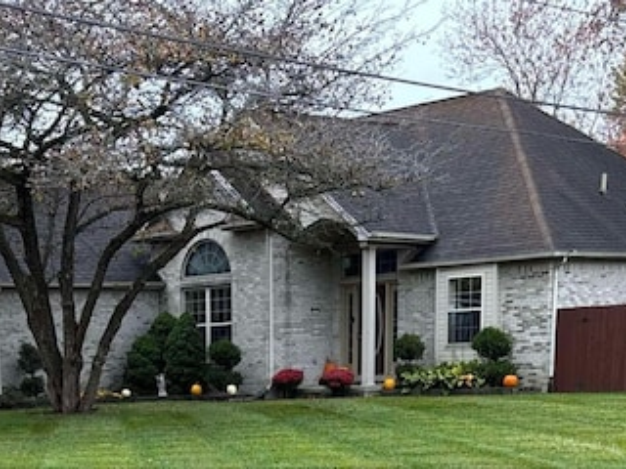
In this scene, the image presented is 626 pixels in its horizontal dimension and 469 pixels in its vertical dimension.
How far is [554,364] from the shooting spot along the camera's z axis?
16256 millimetres

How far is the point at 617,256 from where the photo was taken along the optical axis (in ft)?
53.8

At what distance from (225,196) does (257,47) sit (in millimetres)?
2436

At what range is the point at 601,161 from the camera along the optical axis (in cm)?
1938

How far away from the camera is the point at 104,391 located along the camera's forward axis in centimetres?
1908

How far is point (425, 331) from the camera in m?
17.5

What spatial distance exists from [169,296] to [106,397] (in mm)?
2774

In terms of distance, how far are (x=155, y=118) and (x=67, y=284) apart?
10.9ft

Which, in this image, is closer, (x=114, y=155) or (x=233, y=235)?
(x=114, y=155)

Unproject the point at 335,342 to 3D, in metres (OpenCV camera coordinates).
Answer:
(0.39, 1.92, 18.90)

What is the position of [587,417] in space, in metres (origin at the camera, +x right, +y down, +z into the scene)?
(2.71, 1.80, 10.63)

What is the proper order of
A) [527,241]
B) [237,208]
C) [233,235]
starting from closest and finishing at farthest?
[237,208] → [527,241] → [233,235]

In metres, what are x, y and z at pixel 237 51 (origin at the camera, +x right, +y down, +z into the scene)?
(-0.83, -2.01, 11.67)

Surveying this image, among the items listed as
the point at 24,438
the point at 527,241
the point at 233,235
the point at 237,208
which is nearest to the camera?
the point at 24,438

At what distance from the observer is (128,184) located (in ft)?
38.1

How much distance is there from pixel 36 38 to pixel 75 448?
438cm

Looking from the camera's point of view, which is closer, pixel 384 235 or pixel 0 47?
pixel 0 47

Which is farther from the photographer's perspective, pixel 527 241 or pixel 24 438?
pixel 527 241

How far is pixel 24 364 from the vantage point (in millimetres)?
18435

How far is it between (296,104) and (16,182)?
11.3ft

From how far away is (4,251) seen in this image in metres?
13.3

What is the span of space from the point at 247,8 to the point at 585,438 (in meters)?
6.13

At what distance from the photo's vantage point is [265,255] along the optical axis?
61.4 feet
